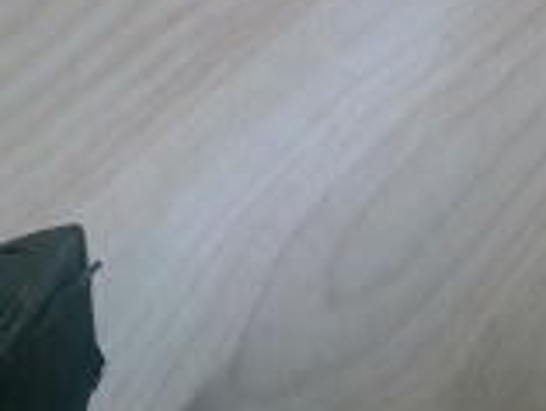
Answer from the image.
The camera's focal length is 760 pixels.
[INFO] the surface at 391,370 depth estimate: 11.4 cm
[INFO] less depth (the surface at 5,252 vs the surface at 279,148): the surface at 5,252
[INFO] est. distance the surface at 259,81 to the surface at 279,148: 1.6 cm
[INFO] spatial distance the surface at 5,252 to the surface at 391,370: 5.9 cm
